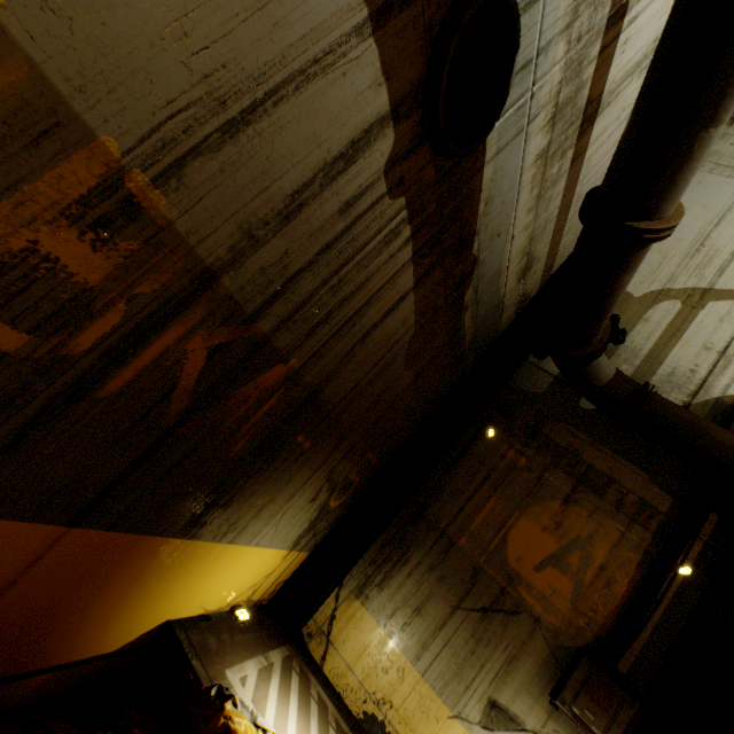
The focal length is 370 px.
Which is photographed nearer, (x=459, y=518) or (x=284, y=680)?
(x=284, y=680)

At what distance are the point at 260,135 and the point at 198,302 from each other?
764 millimetres

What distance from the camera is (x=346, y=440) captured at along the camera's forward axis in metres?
3.71

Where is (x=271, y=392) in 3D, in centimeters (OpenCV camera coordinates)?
(-64, 17, 245)

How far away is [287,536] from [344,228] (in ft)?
10.7

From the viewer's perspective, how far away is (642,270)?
5.80 meters

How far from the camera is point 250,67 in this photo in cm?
135

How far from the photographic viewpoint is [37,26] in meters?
0.96

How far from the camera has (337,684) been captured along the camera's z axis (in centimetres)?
422

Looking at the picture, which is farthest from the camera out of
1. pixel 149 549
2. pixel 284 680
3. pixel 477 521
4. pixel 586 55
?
pixel 477 521

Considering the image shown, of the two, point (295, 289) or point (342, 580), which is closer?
point (295, 289)

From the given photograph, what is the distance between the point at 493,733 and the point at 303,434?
3.73 metres

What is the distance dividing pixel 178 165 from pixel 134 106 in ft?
0.68

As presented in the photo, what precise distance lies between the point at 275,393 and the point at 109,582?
1.55 metres

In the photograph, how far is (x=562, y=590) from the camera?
4.15 m

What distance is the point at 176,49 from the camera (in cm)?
118

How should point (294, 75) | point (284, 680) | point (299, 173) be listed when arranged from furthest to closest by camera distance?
point (284, 680) > point (299, 173) > point (294, 75)

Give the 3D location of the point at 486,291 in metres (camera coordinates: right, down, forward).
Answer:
(1.39, -0.87, 4.26)

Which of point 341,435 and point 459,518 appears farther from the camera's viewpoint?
point 459,518

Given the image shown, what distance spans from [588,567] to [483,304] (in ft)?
10.7

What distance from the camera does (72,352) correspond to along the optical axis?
1442 millimetres

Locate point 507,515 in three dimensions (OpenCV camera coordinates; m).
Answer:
(1.77, 1.87, 4.63)

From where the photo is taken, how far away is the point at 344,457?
3.89m
